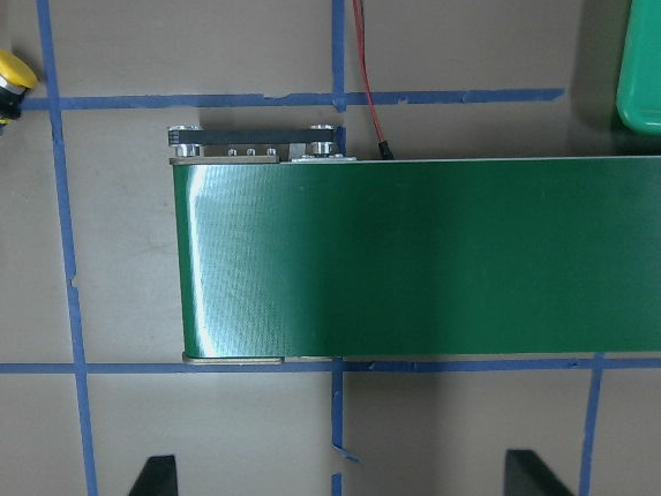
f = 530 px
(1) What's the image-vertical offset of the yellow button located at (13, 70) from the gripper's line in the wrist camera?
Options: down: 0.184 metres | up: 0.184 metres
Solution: up: 0.184 metres
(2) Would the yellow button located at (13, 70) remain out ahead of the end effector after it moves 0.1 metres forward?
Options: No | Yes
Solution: Yes
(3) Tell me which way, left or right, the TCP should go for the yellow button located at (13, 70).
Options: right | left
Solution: left
